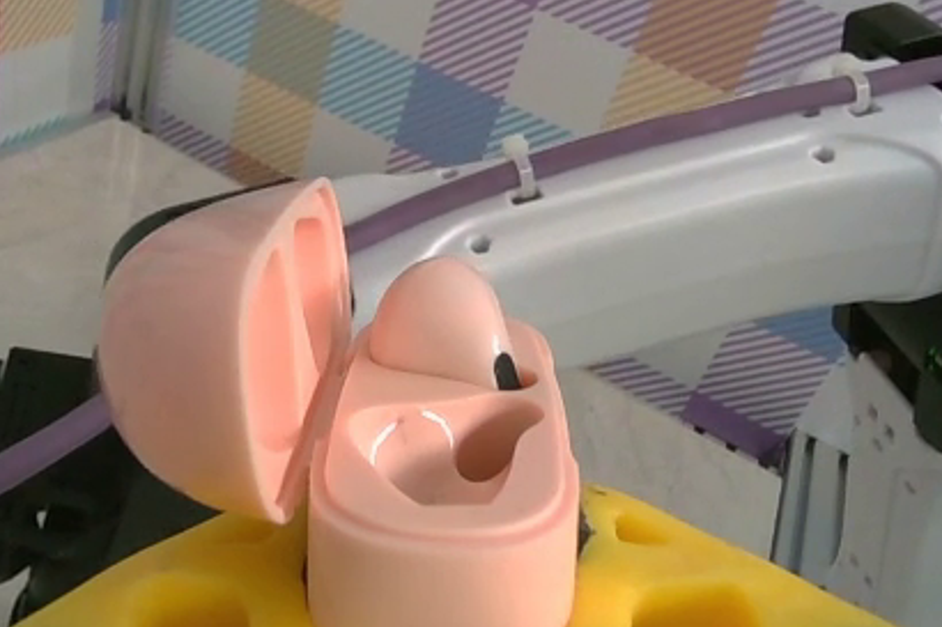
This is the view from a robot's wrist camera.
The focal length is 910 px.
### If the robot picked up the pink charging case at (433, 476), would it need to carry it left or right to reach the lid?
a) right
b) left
b)

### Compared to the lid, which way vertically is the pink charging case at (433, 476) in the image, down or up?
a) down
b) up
a)

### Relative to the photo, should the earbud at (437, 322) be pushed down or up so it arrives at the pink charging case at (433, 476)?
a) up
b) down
b)

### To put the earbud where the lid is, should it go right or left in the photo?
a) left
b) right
a)

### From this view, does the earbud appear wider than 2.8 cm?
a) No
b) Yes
a)

